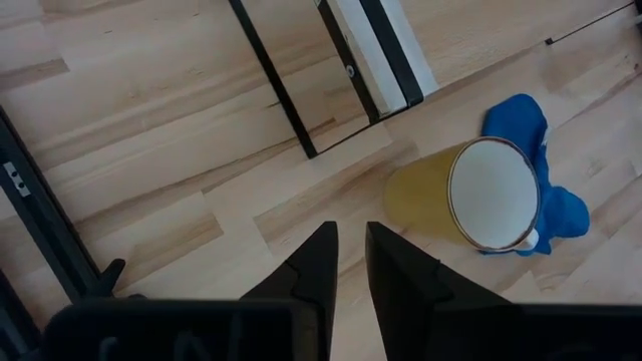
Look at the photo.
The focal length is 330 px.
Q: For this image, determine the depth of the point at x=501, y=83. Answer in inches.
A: The camera's distance to the point at x=501, y=83 comes out to 17.0 in.
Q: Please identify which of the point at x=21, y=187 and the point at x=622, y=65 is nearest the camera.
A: Looking at the point at x=21, y=187 and the point at x=622, y=65, what sits nearer the lens is the point at x=21, y=187.
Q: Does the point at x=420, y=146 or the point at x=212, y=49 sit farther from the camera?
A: Between the point at x=420, y=146 and the point at x=212, y=49, the greater distance from the camera belongs to the point at x=420, y=146.
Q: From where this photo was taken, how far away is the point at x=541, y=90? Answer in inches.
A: As far as I can tell, the point at x=541, y=90 is 17.9 in from the camera.
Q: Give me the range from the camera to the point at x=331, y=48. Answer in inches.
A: The point at x=331, y=48 has a depth from the camera of 14.0 in.
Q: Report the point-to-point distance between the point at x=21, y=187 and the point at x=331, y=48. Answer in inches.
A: Between the point at x=21, y=187 and the point at x=331, y=48, the distance is 11.9 in.
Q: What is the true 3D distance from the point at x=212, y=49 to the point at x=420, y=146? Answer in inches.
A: The Euclidean distance from the point at x=212, y=49 to the point at x=420, y=146 measures 9.8 in.
